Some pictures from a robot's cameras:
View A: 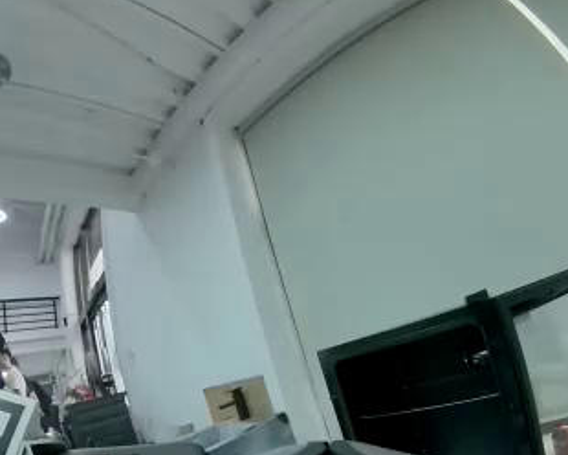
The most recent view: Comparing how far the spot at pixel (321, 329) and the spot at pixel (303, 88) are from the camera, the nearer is the spot at pixel (321, 329).
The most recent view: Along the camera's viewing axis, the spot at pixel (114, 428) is 5.2 feet out.
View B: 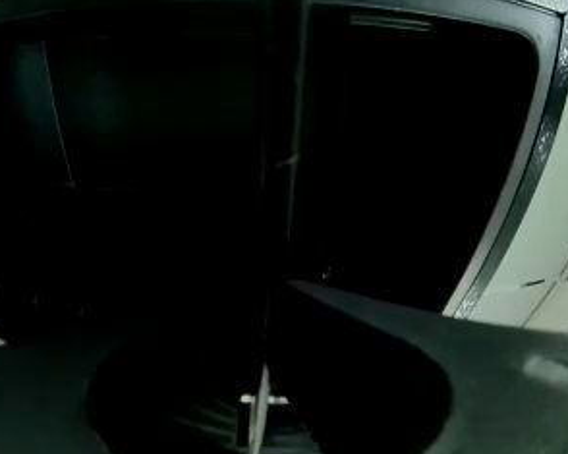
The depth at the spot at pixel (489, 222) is 0.5 feet.
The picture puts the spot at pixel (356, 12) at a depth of 0.3 feet.
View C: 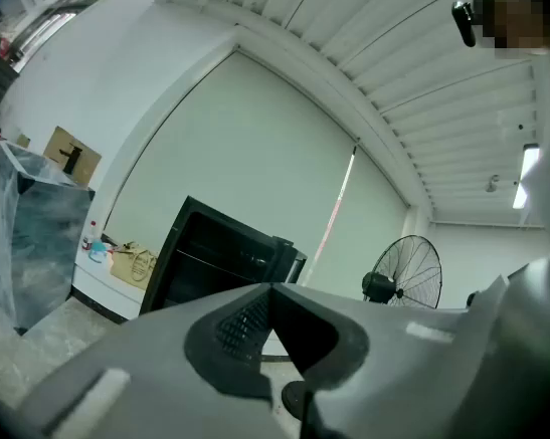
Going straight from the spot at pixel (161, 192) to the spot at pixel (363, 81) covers 7.0 feet.
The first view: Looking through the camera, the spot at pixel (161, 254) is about 6.7 feet away.
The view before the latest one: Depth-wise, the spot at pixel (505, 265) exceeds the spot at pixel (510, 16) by 3.5 feet.
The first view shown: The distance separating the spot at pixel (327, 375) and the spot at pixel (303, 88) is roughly 5.2 feet.
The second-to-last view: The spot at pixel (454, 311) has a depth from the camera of 0.7 feet.
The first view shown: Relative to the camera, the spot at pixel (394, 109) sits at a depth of 4.0 feet.
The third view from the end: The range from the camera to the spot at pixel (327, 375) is 1.7 feet.
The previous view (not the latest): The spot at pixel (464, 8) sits 0.3 feet from the camera.
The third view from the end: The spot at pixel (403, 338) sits 1.4 feet from the camera.
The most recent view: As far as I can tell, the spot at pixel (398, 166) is 5.8 feet from the camera.
